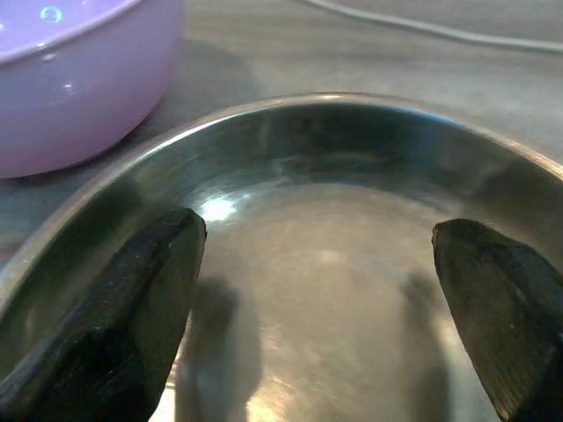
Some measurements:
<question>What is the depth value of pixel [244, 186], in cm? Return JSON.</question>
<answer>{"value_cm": 13}</answer>
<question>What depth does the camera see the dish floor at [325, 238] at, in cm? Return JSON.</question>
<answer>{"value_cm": 12}</answer>
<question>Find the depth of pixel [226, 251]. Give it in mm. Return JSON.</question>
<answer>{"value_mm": 122}</answer>
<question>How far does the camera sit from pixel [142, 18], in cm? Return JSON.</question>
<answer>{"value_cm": 11}</answer>
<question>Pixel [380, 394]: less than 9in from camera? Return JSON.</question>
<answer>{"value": true}</answer>
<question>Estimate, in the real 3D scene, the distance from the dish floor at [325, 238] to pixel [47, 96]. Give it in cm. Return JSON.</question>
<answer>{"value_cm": 9}</answer>
